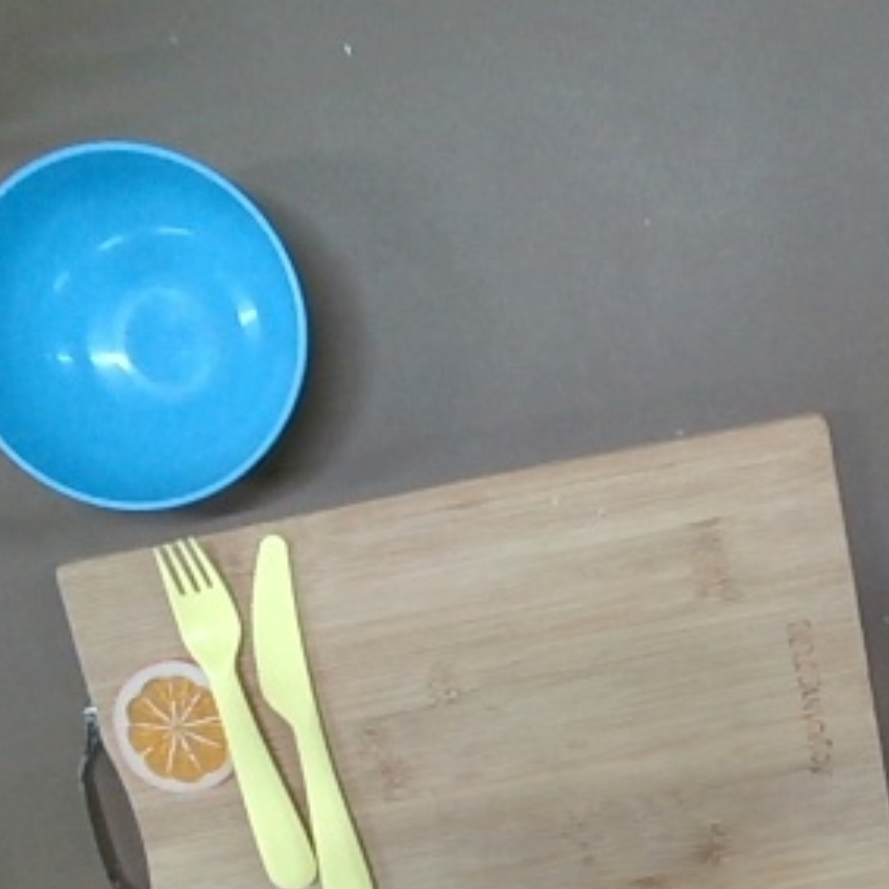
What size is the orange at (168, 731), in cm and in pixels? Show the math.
Physical size ≈ 5.6 cm
Edge pixels: (151, 665), (184, 789)
Apparent size = √((184 − 151)² + (789 − 665)²) = 128 px
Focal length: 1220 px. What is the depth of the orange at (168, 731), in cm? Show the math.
Distance from the camera = focal length × physical size / apparent size = 1220 × 5.6 / 128 = 53.4 cm
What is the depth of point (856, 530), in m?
0.52
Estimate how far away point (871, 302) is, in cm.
50.3
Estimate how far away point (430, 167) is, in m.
0.49
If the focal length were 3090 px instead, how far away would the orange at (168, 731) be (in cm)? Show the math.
Distance from the camera = focal length × physical size / apparent size = 3090 × 5.6 / 128 = 135.2 cm
